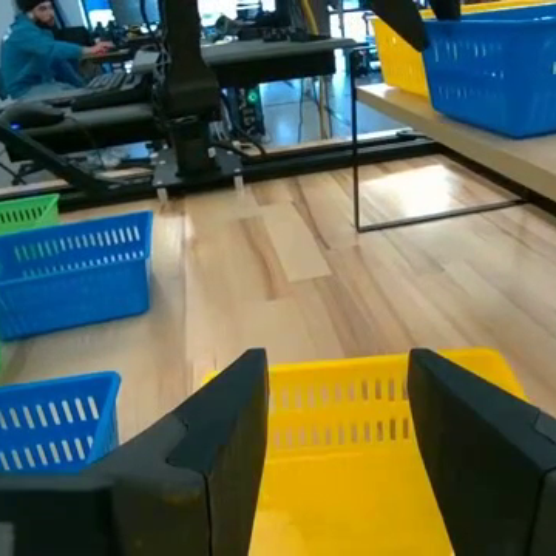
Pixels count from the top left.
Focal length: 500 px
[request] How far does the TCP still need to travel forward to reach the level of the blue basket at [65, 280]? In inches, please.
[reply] 10.8 in
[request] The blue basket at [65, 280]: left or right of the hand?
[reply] left
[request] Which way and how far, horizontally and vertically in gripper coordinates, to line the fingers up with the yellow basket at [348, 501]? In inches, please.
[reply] right 0.5 in, down 5.3 in
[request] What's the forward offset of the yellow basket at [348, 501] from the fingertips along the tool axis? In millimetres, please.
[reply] 101 mm
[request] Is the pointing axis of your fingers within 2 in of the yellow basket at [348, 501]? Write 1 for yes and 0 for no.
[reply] 0
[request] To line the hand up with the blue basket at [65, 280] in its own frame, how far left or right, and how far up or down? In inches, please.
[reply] left 7.7 in, down 3.2 in
